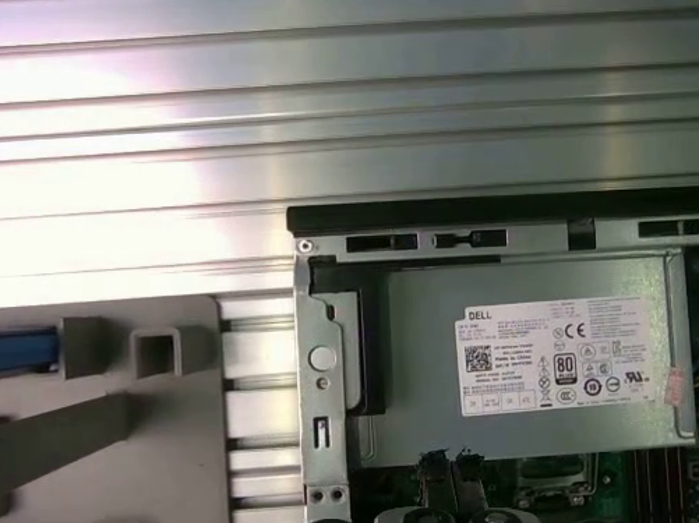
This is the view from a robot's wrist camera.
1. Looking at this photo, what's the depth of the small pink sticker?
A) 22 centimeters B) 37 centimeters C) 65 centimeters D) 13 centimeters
A
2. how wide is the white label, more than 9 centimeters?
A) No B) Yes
A
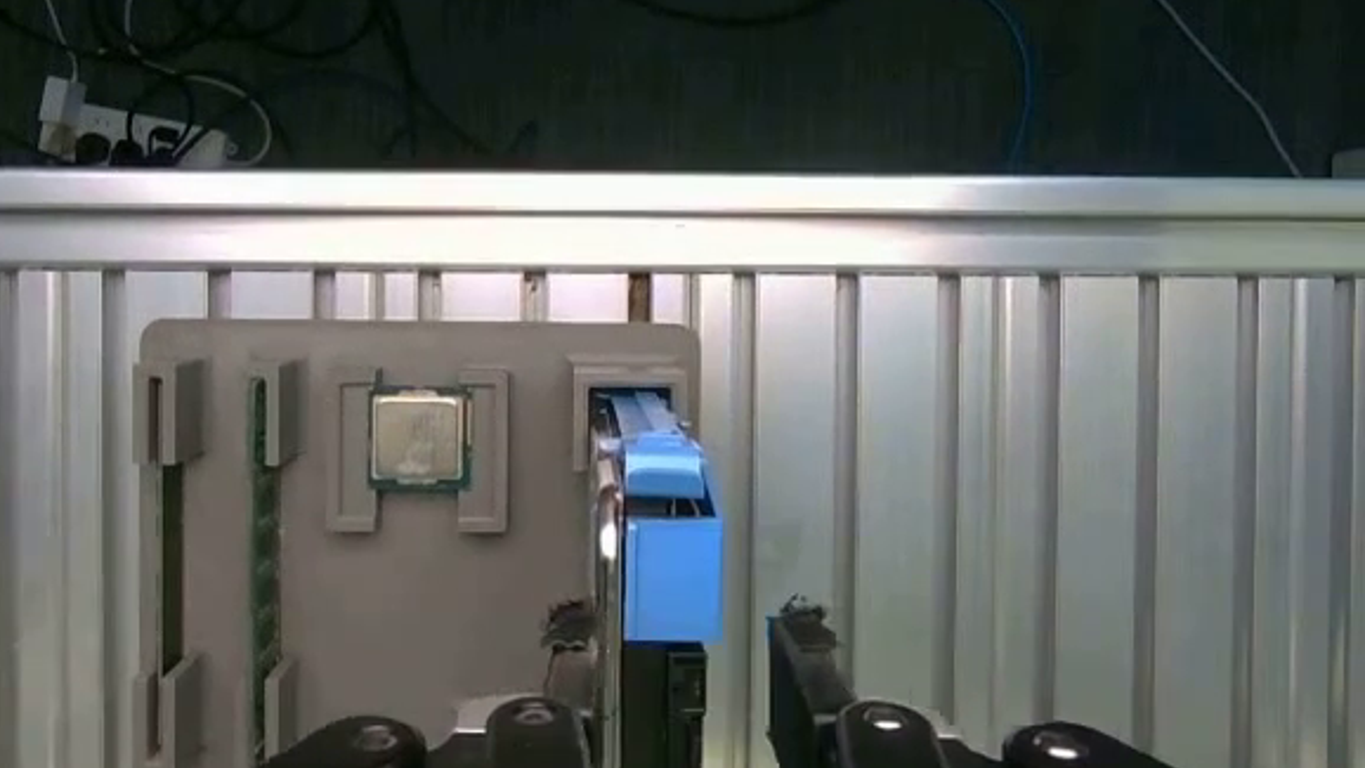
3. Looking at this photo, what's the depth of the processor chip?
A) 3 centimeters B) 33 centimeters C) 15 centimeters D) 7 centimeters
B
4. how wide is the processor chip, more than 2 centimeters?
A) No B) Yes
B
